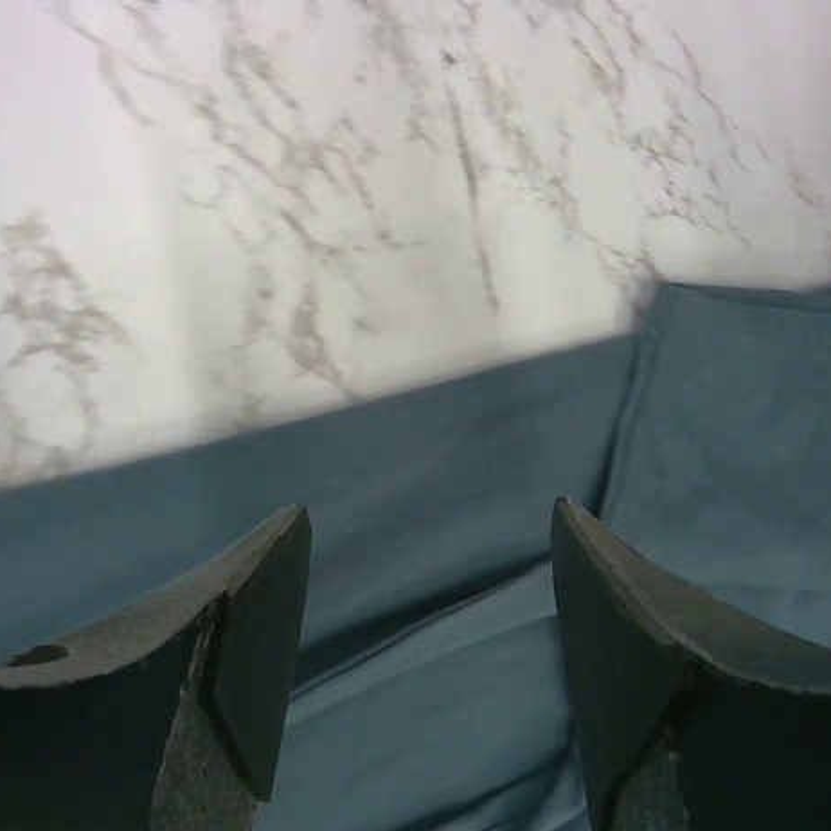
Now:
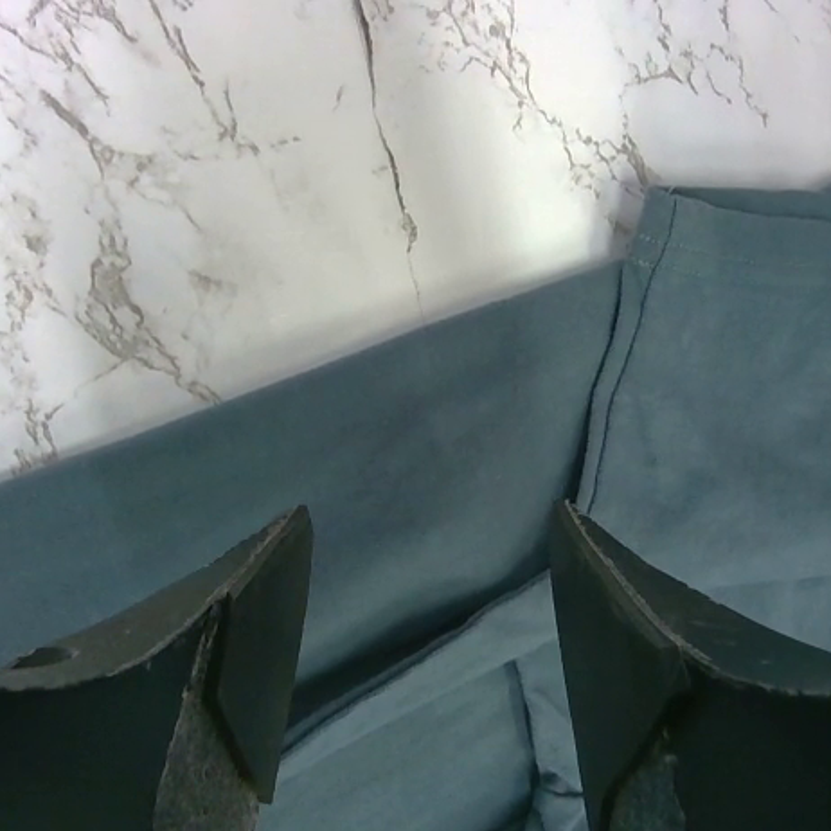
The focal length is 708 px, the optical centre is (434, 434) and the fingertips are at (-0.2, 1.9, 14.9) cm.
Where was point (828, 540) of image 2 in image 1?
[811, 557]
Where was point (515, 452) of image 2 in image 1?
[561, 457]
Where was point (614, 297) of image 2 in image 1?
[633, 355]
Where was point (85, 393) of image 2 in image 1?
[281, 389]
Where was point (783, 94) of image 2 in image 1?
[759, 228]
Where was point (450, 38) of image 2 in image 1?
[523, 185]
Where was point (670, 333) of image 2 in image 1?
[675, 383]
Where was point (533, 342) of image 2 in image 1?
[575, 381]
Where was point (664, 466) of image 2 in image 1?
[672, 479]
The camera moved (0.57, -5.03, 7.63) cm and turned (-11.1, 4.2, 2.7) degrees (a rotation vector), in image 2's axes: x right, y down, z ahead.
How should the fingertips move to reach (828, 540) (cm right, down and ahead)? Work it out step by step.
Match in image 1: (811, 557)
Lens distortion: small
Without the rotation = (811, 557) rotated by (11.1, -4.2, -2.7) degrees = (745, 401)
Parallax in y = 401 - 540 = -139 px
Pixels from centre = 401 - 434 = -33 px
Depth = (focal length * move down - pixels from centre * move ahead) / parallax = (708 * (-5.03) - (-33) * 7.63) / (-139) = (-3561.24 - (-251.79)) / (-139) = -3309.45 / (-139) = 23.8 cm
Right of the camera ~ 13.4 cm
Down from the camera ~ 3.6 cm
Offset = (right, down, depth) - fingertips = (13.4, 3.6, 23.8) - (-0.2, 1.9, 14.9) = (13.6, 1.7, 8.9) cm
Would the fingertips close on that exact spot? no
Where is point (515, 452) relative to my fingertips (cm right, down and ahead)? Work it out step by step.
Match in image 1: (561, 457)
Lens distortion: small
Without the rotation = (561, 457) rotated by (11.1, -4.2, -2.7) degrees = (507, 314)
Parallax in y = 314 - 452 = -138 px
Pixels from centre = 314 - 434 = -120 px
Depth = (focal length * move down - pixels from centre * move ahead) / parallax = (708 * (-5.03) - (-120) * 7.63) / (-138) = (-3561.24 - (-915.6)) / (-138) = -2645.64 / (-138) = 19.2 cm
Right of the camera = (x - centre x) * depth / focal length = (515 - 434) * 19.2 / 708 = 2.2 cm
Down from the camera = (y - centre y) * depth / focal length = (452 - 434) * 19.2 / 708 = 0.5 cm
Offset = (right, down, depth) - fingertips = (2.2, 0.5, 19.2) - (-0.2, 1.9, 14.9) = (2.4, -1.4, 4.3) cm
Would the fingertips close on that exact spot? no
